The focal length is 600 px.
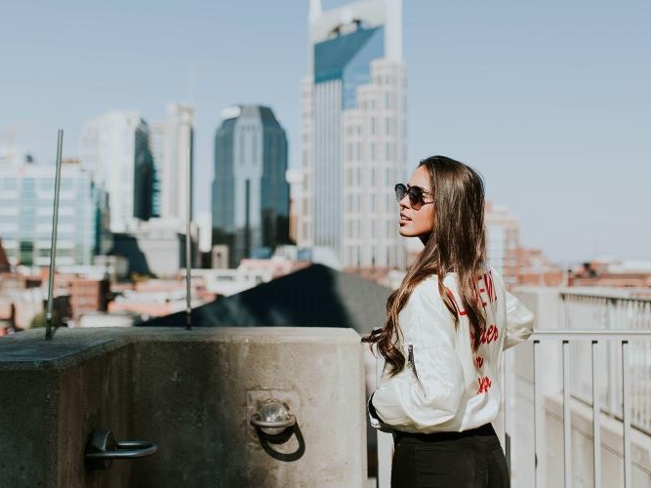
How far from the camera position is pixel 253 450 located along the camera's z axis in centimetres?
244

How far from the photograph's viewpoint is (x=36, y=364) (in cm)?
182

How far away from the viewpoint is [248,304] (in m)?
10.7

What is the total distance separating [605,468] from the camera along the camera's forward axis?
5624mm

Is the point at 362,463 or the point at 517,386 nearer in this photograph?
the point at 362,463

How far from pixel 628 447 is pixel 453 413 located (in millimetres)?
1528

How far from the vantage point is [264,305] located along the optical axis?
11.0 meters

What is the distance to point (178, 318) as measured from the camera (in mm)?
7848

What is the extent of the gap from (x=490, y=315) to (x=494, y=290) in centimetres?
10

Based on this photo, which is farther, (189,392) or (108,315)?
(108,315)

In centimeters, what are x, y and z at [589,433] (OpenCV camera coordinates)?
(259, 187, 594)

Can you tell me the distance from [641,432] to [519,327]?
4.20 meters

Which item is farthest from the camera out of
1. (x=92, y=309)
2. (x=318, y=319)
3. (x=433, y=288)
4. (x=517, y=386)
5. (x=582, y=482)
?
(x=92, y=309)

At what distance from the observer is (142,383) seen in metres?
2.47

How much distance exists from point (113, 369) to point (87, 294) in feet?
269

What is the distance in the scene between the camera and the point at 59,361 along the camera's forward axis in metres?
1.86

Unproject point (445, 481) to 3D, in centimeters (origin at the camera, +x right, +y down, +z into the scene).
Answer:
(32, 64, 163)

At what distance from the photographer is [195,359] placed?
246cm

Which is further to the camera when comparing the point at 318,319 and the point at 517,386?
the point at 318,319

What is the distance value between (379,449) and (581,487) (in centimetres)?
421

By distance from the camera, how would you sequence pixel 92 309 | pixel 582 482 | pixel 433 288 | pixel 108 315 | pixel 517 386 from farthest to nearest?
pixel 92 309, pixel 108 315, pixel 517 386, pixel 582 482, pixel 433 288

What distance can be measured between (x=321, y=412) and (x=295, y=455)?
0.20 m

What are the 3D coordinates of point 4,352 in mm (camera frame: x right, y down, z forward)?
(-1060, 359, 1961)
